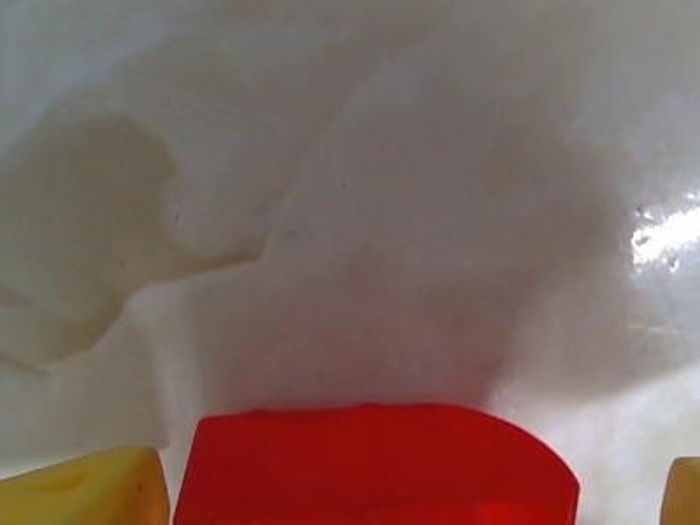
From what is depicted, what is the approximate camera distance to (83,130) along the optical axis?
0.281 feet

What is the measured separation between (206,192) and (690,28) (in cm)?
6.5

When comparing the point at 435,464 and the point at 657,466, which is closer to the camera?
the point at 435,464

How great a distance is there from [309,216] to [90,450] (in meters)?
0.05

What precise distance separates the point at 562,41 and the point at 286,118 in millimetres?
36

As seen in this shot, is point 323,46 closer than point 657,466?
Yes

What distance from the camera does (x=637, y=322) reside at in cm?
10.0

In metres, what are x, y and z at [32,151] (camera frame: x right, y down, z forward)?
(-0.038, -0.014, 0.087)

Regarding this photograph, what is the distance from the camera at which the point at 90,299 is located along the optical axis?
0.312 feet

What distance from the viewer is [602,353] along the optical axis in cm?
10.2

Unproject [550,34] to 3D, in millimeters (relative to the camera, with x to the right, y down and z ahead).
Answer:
(25, -28, 83)

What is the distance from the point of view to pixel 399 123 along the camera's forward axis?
87 millimetres

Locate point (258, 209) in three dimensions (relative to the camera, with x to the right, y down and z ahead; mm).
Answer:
(-12, -7, 91)

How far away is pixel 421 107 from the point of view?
3.39 inches

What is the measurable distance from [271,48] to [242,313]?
3.6cm

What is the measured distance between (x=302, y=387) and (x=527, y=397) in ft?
0.11

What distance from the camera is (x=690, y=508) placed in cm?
8.4

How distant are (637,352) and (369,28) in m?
0.06

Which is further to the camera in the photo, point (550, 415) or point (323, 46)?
point (550, 415)

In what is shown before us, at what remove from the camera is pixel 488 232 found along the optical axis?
93 millimetres

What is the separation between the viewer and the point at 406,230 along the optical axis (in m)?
0.09
